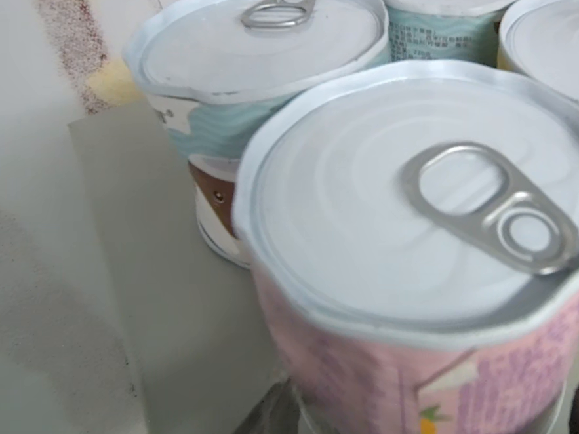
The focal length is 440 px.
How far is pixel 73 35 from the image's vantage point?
0.32 meters

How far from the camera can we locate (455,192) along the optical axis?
3.05 inches

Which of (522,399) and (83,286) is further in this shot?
(83,286)

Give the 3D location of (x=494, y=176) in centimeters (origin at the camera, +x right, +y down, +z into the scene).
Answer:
(3.9, -0.7, 7.8)

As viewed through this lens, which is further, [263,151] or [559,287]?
[263,151]

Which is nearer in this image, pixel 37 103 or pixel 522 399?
pixel 522 399

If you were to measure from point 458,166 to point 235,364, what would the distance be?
8.5 centimetres

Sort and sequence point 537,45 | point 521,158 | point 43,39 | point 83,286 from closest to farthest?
point 521,158 < point 537,45 < point 43,39 < point 83,286

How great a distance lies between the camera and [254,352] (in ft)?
0.45

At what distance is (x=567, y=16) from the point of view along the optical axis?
4.40 inches

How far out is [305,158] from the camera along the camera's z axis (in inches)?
3.65

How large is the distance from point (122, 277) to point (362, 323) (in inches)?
4.75

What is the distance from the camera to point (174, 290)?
16.0 centimetres

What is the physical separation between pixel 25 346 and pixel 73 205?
114mm

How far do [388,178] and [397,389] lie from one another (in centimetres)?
3.5

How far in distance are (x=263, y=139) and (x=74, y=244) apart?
0.33m

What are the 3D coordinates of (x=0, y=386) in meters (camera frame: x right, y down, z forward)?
(-0.200, 0.112, 0.437)

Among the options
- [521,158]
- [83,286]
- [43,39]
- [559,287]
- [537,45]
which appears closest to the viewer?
[559,287]

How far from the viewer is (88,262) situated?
41.2cm

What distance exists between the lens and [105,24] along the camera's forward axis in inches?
12.70

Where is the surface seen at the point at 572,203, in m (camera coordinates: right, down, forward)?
(0.050, -0.001, 0.069)

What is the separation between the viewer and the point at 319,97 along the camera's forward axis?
0.11 m

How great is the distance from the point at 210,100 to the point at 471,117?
61 mm
